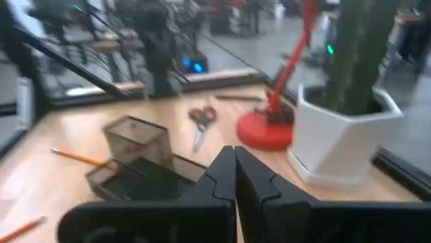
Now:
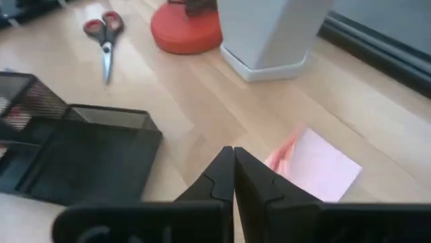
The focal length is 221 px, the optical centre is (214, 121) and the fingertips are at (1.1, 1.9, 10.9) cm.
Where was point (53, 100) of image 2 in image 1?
[167, 148]
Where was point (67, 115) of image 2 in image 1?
[167, 164]
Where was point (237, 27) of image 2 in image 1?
[306, 139]
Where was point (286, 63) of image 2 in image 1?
[341, 176]
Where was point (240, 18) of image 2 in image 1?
[311, 133]
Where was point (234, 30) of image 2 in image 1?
[303, 140]
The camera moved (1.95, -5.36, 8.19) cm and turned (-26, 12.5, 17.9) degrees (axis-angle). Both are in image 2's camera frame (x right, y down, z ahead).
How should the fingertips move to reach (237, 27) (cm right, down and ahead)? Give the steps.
Match in image 1: (306, 139)
Lens distortion: small
With the camera's turn undone = (306, 139) rotated by (26, -12.5, -17.9) degrees = (244, 15)
Shift in y = 15 - 27 = -12 px
Pixels from centre = 15 - 121 = -106 px
Depth = (focal length * move down - pixels from centre * move ahead) / shift = (221 * (-5.36) - (-106) * 8.19) / (-12) = (-1184.56 - (-868.14)) / (-12) = -316.42 / (-12) = 26.4 cm
Right of the camera = (x - centre x) * depth / focal length = (237 - 214) * 26.4 / 221 = 2.7 cm
Down from the camera = (y - centre y) * depth / focal length = (27 - 121) * 26.4 / 221 = -11.2 cm
From the fingertips = (right, down, depth) - fingertips = (2.7, -11.2, 26.4) - (1.1, 1.9, 10.9) = (1.6, -13.1, 15.5) cm
Is that point where the fingertips would close? no
